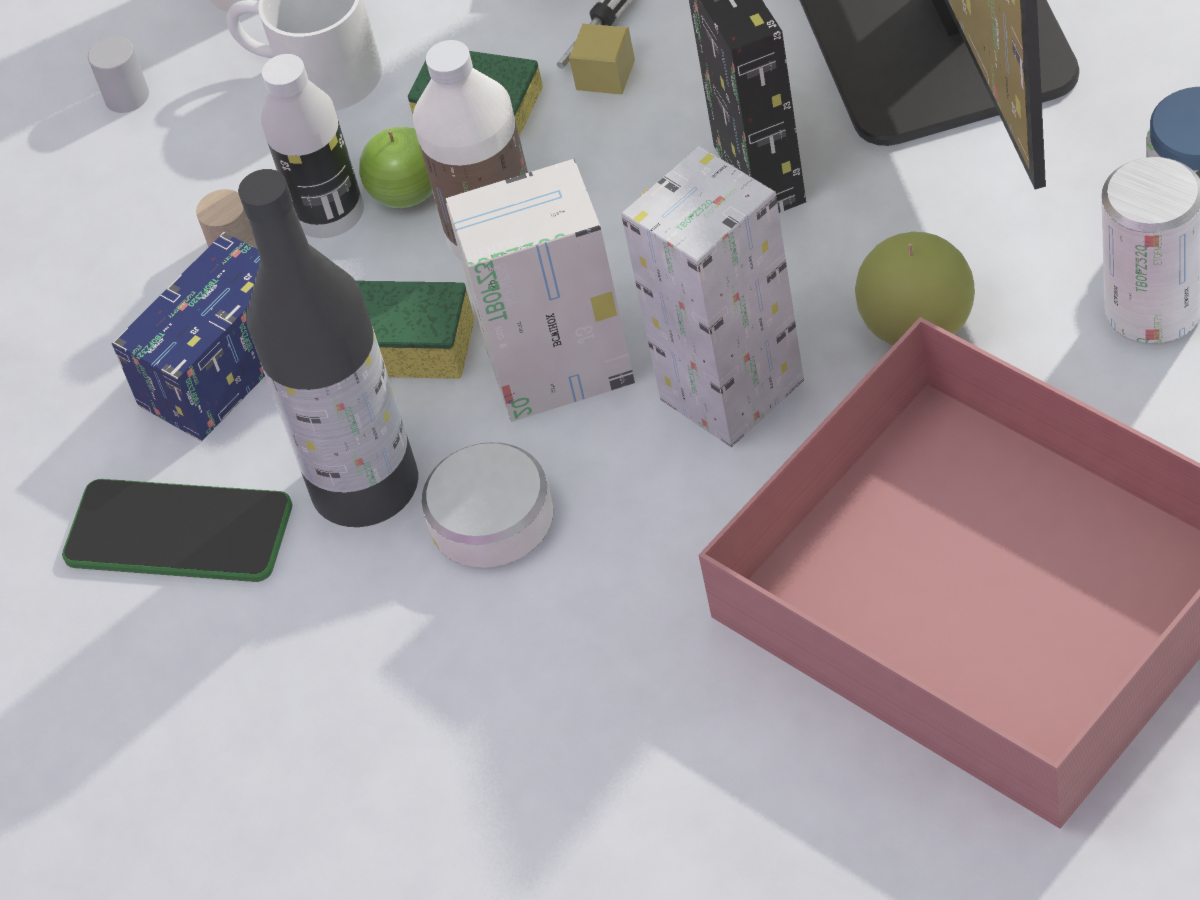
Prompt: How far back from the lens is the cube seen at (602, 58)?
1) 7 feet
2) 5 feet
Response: 1

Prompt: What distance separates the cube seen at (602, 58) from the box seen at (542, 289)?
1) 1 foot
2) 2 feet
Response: 1

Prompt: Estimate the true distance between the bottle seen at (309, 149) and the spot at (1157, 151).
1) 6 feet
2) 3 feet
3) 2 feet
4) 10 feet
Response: 3

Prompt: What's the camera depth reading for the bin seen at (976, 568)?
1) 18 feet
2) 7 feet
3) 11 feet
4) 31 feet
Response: 2

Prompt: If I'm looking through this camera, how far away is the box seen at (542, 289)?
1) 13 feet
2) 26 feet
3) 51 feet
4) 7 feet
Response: 4

